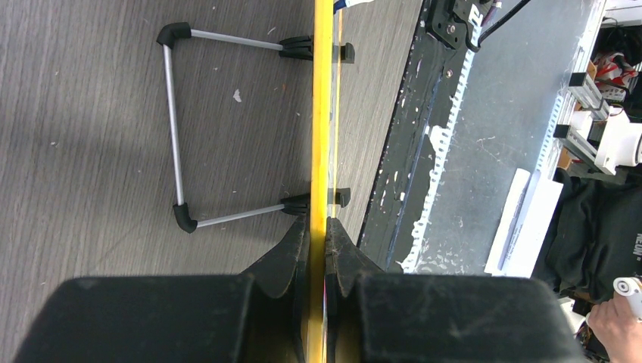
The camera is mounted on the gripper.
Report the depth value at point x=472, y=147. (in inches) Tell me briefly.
Close to 20.2in.
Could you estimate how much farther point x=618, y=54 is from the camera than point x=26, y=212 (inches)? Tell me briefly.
About 106.4in.
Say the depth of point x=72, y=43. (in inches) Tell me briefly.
About 8.1in from the camera.
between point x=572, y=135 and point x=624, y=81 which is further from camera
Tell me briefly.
My answer is point x=624, y=81.
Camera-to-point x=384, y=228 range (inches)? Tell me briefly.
16.9in from the camera.
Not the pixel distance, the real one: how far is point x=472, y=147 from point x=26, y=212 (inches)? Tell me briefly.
It's about 20.9in.
